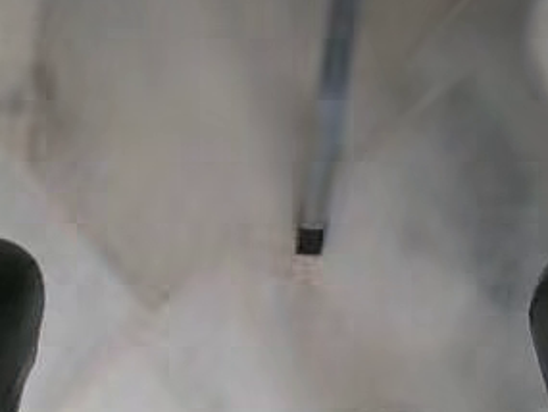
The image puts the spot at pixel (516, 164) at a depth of 65.4 centimeters.
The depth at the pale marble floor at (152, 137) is 64.5 centimeters.
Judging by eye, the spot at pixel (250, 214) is 64.4 centimeters from the camera.
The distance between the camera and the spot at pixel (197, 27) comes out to 65.0 centimeters.
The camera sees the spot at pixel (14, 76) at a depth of 64.4 centimeters.
